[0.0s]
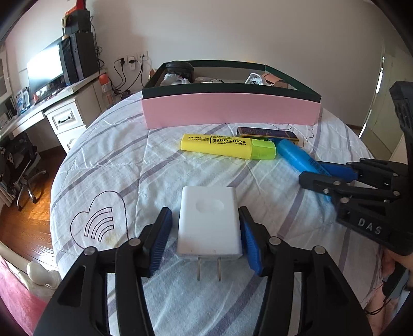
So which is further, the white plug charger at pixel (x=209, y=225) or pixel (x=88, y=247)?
white plug charger at pixel (x=209, y=225)

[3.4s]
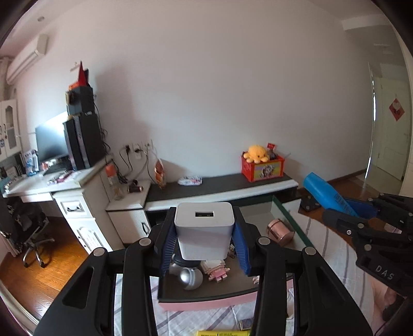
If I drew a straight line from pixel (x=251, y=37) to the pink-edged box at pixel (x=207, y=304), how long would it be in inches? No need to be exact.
65

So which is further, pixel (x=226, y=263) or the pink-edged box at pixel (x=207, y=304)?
pixel (x=226, y=263)

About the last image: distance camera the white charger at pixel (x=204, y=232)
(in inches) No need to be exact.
4

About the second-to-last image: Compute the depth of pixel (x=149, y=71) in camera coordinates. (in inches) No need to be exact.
42

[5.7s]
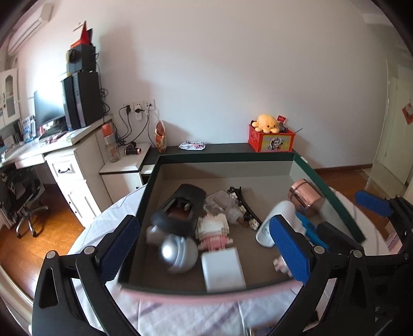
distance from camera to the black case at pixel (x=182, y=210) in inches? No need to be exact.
7

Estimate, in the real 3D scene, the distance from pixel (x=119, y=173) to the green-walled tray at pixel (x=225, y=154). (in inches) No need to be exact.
33

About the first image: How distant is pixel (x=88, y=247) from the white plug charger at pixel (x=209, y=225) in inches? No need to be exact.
3

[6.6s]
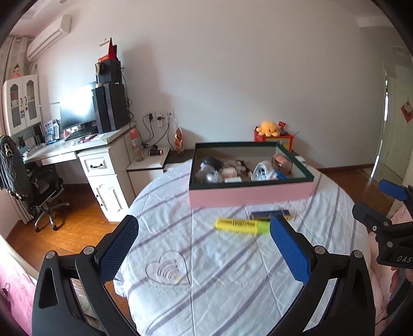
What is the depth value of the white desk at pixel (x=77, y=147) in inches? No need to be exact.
34

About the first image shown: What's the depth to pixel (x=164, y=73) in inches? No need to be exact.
12

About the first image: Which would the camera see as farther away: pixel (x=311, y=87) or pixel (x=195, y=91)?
pixel (x=311, y=87)

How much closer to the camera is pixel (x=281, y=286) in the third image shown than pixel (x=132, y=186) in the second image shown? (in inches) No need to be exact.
42

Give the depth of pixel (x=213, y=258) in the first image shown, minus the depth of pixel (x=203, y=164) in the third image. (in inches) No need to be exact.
-8

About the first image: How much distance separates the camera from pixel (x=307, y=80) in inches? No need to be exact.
49

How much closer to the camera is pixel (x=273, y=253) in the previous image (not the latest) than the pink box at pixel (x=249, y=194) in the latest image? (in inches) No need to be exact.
6

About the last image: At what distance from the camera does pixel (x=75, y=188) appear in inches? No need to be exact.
66

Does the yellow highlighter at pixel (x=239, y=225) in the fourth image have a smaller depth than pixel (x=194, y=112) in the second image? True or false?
True

